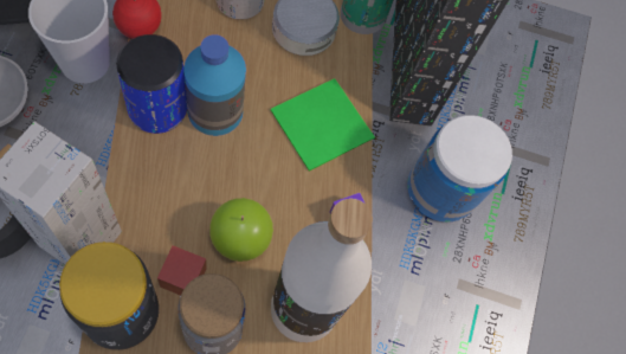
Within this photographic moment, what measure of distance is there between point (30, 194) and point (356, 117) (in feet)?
1.42

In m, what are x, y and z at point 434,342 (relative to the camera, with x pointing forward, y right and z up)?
(0.783, 0.135, -0.185)

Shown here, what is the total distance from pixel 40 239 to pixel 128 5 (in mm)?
316

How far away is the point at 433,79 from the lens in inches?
31.26

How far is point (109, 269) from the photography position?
63.6 centimetres

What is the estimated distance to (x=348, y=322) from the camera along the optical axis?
77.8 centimetres

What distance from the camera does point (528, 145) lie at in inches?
35.36

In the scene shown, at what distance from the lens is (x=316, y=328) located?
68.9cm

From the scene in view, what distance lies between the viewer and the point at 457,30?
0.71 m

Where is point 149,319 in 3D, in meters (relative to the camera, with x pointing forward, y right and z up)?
(0.695, -0.167, -0.146)

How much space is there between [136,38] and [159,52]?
0.03 meters

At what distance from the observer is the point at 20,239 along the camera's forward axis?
74.8 centimetres

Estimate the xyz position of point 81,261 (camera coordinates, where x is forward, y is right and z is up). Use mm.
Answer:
(636, -219, -79)

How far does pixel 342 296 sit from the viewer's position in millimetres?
589

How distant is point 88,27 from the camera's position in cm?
85.2
